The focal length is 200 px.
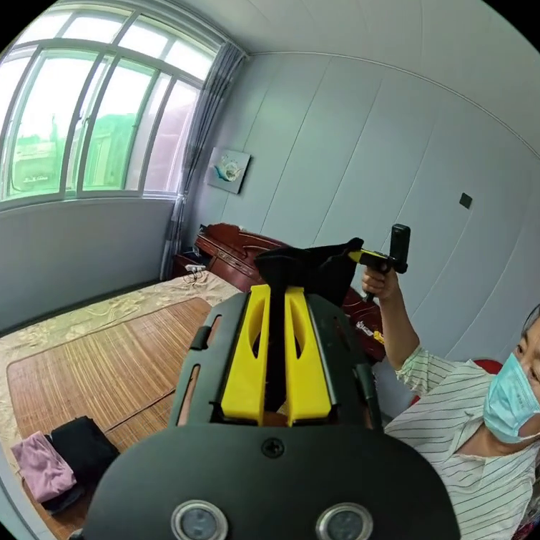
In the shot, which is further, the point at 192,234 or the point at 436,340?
the point at 192,234

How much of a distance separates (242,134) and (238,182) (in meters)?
0.68

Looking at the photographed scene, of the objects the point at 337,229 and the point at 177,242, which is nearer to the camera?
the point at 337,229

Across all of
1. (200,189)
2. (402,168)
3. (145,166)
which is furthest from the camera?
(200,189)

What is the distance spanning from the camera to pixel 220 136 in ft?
8.23

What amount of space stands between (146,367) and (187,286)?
45.37 inches

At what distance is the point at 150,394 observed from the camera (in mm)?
922

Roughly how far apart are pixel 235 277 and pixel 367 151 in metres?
2.03

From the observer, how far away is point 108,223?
186.4 centimetres

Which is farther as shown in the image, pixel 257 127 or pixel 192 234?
pixel 192 234

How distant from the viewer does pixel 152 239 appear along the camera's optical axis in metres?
2.55

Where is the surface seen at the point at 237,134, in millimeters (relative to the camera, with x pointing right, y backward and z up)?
(-435, -2388, 1838)

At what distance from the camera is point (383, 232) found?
1.83 metres

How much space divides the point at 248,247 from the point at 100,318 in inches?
69.10

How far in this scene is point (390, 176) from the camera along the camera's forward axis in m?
1.69

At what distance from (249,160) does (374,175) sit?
149.2 centimetres

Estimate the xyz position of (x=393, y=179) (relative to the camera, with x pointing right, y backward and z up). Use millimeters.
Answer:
(1210, -1681, 920)

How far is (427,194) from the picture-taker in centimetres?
154.4

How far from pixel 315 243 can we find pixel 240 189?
1204 millimetres

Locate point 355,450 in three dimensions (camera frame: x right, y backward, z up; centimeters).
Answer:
(2.4, -3.9, -5.0)

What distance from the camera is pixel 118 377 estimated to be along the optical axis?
916 millimetres

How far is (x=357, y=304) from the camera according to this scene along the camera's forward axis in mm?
1939

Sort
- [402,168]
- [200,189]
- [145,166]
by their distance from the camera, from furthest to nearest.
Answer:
[200,189]
[145,166]
[402,168]
